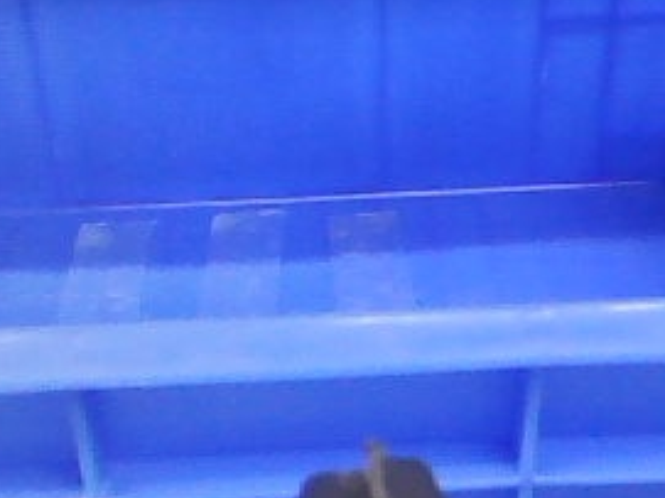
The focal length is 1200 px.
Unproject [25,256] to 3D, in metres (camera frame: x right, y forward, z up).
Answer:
(-0.120, 0.476, -0.003)

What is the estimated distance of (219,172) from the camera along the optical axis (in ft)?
1.62

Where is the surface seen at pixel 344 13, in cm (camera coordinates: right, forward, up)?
(0.5, 46.0, 9.0)

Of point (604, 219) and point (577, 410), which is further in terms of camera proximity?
point (604, 219)

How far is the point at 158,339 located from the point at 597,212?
34.8cm

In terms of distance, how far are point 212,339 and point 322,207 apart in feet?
1.09

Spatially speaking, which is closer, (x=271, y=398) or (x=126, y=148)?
(x=271, y=398)

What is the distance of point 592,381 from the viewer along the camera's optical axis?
0.17 metres

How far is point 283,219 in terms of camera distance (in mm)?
491

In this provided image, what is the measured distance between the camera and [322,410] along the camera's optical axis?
0.18m

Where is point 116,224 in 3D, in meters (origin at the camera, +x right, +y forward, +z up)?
(-0.088, 0.492, 0.010)

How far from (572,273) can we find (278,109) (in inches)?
5.24

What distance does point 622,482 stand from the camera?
0.18 metres

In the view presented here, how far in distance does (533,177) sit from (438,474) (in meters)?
0.33

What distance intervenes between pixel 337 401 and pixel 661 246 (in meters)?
0.32

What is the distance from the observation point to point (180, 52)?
466mm

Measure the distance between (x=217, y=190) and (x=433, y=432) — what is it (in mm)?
327

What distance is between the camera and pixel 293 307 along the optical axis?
445 mm

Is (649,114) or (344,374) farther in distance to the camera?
(649,114)

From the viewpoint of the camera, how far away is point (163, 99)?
476mm

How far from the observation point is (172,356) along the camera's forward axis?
0.17 m
